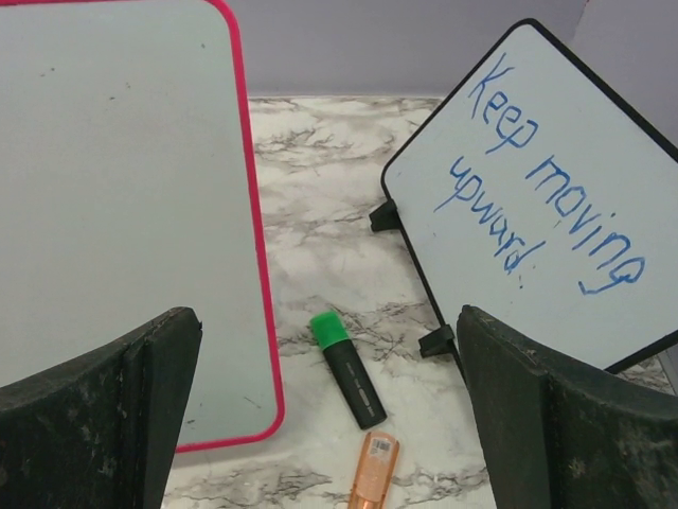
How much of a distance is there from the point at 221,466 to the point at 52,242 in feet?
0.656

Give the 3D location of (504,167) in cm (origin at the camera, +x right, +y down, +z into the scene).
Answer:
(13.9, -7.3, 38.4)

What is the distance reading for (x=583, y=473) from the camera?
0.075 meters

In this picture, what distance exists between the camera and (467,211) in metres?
0.404

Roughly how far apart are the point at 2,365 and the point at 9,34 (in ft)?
0.658

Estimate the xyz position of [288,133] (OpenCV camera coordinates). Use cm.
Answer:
(-6.5, -15.7, 59.8)

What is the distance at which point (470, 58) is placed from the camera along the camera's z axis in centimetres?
62.9

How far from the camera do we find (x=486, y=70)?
1.398ft

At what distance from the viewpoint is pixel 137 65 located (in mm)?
270

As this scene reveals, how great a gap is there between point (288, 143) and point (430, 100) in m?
0.218

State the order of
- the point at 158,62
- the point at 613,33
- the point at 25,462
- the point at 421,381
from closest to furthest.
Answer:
the point at 25,462, the point at 158,62, the point at 421,381, the point at 613,33

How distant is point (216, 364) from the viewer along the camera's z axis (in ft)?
1.040

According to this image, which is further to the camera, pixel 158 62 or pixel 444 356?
pixel 444 356

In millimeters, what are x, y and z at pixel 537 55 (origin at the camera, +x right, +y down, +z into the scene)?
(167, -167, 384)

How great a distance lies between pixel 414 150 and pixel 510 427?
40.5 centimetres

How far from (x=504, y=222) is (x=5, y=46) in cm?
35.1

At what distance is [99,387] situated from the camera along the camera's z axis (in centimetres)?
9.5

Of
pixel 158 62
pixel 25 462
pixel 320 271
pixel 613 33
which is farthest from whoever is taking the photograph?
pixel 613 33

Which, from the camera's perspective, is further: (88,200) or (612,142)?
(612,142)

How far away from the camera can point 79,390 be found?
0.087 meters

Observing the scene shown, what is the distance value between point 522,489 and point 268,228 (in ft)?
1.385

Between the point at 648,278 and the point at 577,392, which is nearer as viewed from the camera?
the point at 577,392

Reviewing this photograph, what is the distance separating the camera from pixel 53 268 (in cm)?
28.7
